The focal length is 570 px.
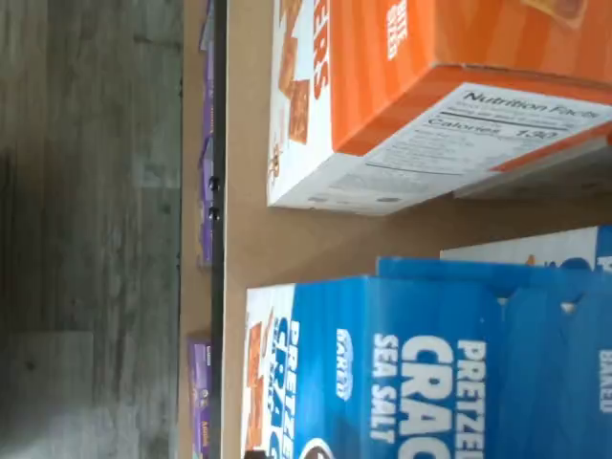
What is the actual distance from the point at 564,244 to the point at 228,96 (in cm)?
19.7

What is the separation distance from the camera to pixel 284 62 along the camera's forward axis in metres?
0.288

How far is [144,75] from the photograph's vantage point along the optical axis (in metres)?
1.041

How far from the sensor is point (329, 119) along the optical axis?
21.0cm

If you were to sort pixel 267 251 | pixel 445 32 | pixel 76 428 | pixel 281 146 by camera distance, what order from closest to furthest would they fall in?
1. pixel 445 32
2. pixel 281 146
3. pixel 267 251
4. pixel 76 428

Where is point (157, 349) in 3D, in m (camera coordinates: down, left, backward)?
(0.188, 0.269, -0.992)

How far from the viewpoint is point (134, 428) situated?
968 mm

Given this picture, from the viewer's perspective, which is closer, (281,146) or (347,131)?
(347,131)

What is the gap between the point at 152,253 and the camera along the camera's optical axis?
3.309ft

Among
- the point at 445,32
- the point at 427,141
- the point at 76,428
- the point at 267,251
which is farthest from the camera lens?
the point at 76,428

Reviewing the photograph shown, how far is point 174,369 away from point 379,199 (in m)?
0.798

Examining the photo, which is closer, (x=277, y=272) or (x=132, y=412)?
(x=277, y=272)

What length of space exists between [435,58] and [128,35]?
40.62 inches

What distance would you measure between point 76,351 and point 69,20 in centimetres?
57.2

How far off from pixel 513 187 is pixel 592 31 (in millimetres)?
185

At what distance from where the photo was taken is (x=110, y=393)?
96.5 centimetres

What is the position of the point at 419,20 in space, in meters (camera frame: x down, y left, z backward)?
(-0.052, -0.025, -0.137)

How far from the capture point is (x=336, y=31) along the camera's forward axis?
0.202 metres

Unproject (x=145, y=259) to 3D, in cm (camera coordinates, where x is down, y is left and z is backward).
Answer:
(3.4, 29.3, -100.5)

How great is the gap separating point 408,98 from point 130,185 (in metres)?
0.931

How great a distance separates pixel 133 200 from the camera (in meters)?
1.011

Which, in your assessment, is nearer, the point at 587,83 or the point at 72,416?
the point at 587,83

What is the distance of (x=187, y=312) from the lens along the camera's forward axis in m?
0.945
